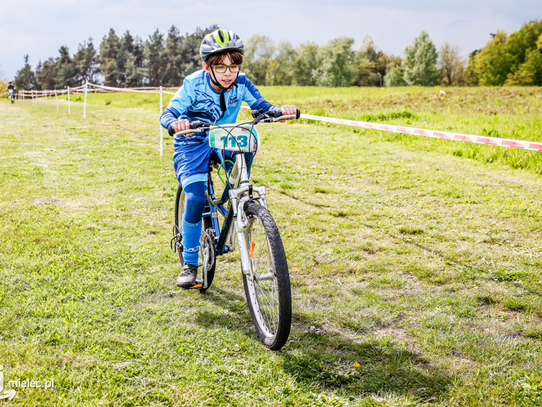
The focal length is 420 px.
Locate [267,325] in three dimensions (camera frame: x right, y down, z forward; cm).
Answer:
(-3, 89, 308)

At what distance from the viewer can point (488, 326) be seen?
10.8 feet

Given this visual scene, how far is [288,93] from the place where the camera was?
2974 cm

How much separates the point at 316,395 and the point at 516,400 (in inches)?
45.0

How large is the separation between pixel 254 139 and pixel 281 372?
1615 millimetres

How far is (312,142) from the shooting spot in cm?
1192

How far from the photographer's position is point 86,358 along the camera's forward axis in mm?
2793

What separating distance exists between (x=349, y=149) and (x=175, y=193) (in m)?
5.24

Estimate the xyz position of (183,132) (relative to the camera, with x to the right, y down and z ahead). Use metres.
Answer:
(-0.60, -0.49, 2.89)

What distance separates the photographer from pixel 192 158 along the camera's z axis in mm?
3405

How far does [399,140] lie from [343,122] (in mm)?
4400

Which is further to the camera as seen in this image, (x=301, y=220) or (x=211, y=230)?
(x=301, y=220)

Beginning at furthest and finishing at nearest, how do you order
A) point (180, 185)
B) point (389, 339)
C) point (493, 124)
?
1. point (493, 124)
2. point (180, 185)
3. point (389, 339)

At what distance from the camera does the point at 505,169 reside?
27.4 ft

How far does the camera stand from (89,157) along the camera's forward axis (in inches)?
395

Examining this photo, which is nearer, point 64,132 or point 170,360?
point 170,360

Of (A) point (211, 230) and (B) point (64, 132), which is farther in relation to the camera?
(B) point (64, 132)

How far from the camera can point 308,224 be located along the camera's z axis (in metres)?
5.78

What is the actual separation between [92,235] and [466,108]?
1599 centimetres

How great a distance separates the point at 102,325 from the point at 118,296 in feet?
1.67

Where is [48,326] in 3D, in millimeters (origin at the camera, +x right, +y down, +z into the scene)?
(-1692, 932, 3140)

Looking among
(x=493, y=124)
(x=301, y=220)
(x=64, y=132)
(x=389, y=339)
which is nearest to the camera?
(x=389, y=339)

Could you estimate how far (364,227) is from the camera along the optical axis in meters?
5.68
